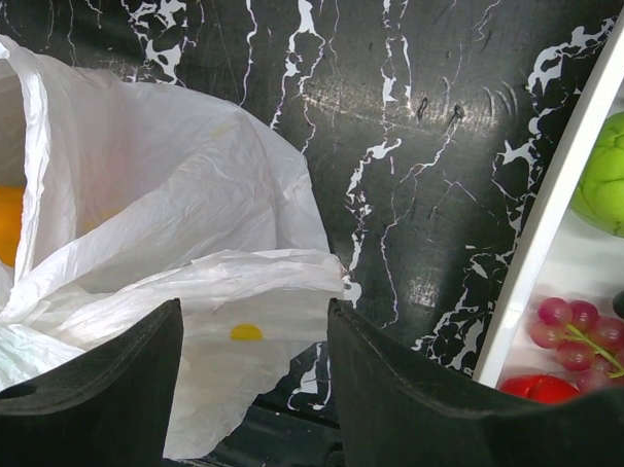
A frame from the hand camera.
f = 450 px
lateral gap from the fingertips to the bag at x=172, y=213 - Left by 3 cm.
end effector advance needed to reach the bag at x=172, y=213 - 5 cm.
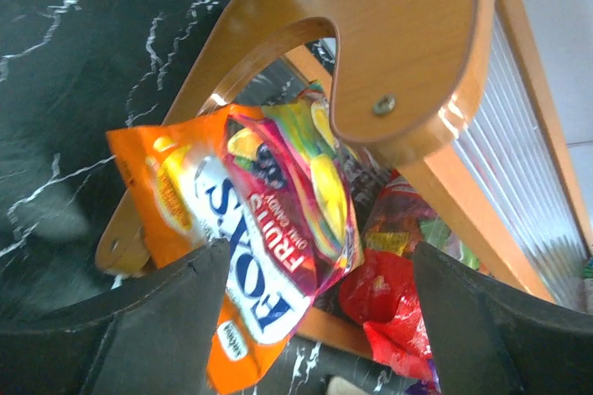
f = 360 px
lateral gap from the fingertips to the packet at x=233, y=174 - Left by 4 cm.
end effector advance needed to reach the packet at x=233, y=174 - 4 cm.
